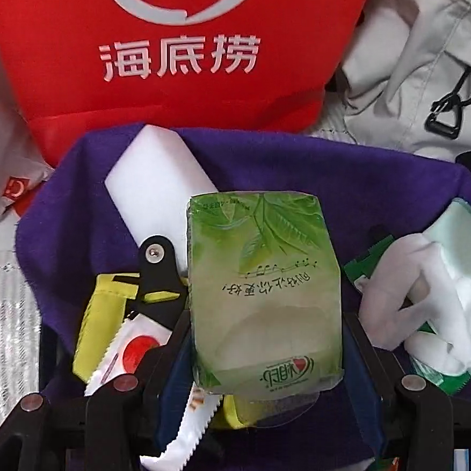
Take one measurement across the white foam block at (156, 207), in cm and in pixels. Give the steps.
Actual size: about 6.1 cm
Endpoints: (134, 241), (192, 153)
Size in pixels = sqrt((192 - 134)^2 + (241 - 153)^2) = 105 px
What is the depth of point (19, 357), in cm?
15.2
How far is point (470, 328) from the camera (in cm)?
18.7
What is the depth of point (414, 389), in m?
0.073
